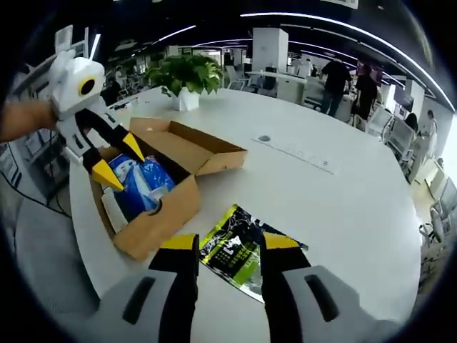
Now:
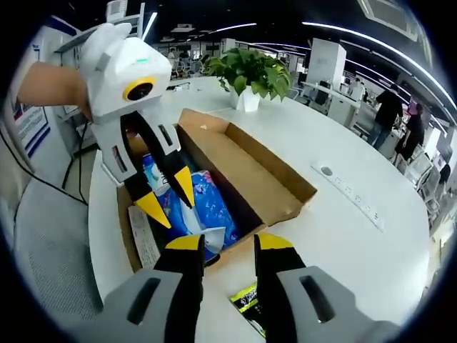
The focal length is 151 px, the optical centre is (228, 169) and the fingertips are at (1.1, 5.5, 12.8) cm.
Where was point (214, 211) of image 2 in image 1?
[160, 181]
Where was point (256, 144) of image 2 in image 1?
[193, 131]
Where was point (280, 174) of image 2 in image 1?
[213, 147]
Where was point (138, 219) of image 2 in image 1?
[109, 203]
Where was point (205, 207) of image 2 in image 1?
[153, 179]
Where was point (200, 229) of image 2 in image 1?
[150, 192]
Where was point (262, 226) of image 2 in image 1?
[190, 176]
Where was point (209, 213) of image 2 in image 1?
[157, 183]
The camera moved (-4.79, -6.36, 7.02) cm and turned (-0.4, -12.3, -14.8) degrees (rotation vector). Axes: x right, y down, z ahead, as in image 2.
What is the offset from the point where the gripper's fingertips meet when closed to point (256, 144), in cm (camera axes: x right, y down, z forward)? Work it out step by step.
Same point in image 1: (193, 131)
Lens distortion: too large to triangulate
Depth by eye: about 35.5 cm
Right of the camera = (x - centre x) * depth / focal length = (256 - 228) * 35.5 / 151 = 6.6 cm
Down from the camera = (y - centre y) * depth / focal length = (144 - 169) * 35.5 / 151 = -5.9 cm
From the fingertips = (right, down, depth) - fingertips = (6.6, -5.9, 35.5) - (1.1, 5.5, 12.8) = (5.5, -11.4, 22.7) cm
Between the fingers? no
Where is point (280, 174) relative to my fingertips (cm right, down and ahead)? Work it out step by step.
Same point in image 1: (213, 147)
Lens distortion: too large to triangulate
Depth by eye: about 30.7 cm
Right of the camera: about 11.1 cm
Down from the camera: about 1.2 cm
From the fingertips = (right, down, depth) - fingertips = (11.1, 1.2, 30.7) - (1.1, 5.5, 12.8) = (10.0, -4.3, 17.9) cm
Between the fingers? no
